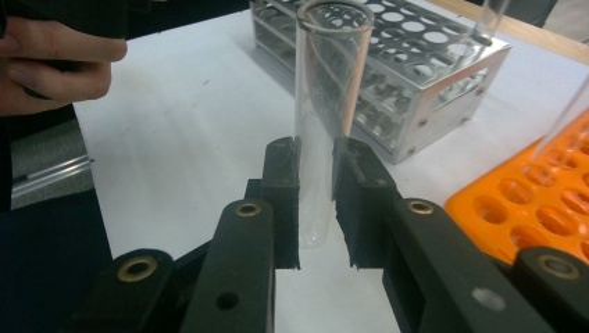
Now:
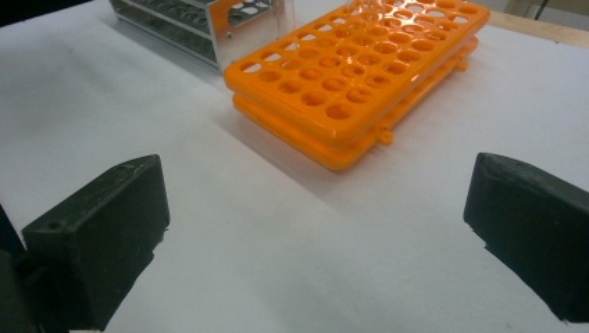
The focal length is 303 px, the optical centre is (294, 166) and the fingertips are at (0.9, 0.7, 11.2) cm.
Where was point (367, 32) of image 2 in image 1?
out of view
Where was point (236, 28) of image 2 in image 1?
[434, 111]
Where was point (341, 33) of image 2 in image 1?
out of view
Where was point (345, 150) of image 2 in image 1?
out of view
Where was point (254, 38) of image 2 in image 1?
[445, 120]
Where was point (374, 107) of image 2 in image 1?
out of view
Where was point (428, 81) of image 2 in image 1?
out of view
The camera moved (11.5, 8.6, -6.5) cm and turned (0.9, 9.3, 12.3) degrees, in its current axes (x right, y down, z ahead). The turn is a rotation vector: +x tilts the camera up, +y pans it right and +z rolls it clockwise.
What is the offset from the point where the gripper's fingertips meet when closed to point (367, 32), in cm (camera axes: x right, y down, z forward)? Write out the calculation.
Match in image 1: out of view, so can't triangulate
Depth ≈ 27.5 cm
Right of the camera = (x − centre x) × depth ÷ focal length = (367 − 294) × 27.5 ÷ 303 = 6.6 cm
Down from the camera = (y − centre y) × depth ÷ focal length = (32 − 166) × 27.5 ÷ 303 = -12.2 cm
Offset = (right, down, depth) − fingertips = (6.6, -12.2, 27.5) − (0.9, 0.7, 11.2) = (5.7, -12.9, 16.3) cm
Between the fingers? no
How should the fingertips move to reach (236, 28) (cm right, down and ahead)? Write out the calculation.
Match in image 1: (434, 111)
Lens distortion: small
With the camera's turn undone = (434, 111) rotated by (-0.9, -9.3, -12.3) degrees = (365, 97)
Shift in x = 365 − 236 = 129 px
Pixels from centre = 365 − 294 = 71 px
Depth = (focal length × move right − pixels from centre × move ahead) ÷ shift = (303 × 11.5 − 71 × (-6.5)) ÷ 129 = (3484.5 − (-461.5)) ÷ 129 = 3946 ÷ 129 = 30.6 cm
Right of the camera = (x − centre x) × depth ÷ focal length = (236 − 294) × 30.6 ÷ 303 = -5.9 cm
Down from the camera = (y − centre y) × depth ÷ focal length = (28 − 166) × 30.6 ÷ 303 = -13.9 cm
Offset = (right, down, depth) − fingertips = (-5.9, -13.9, 30.6) − (0.9, 0.7, 11.2) = (-6.8, -14.6, 19.4) cm
Between the fingers? no
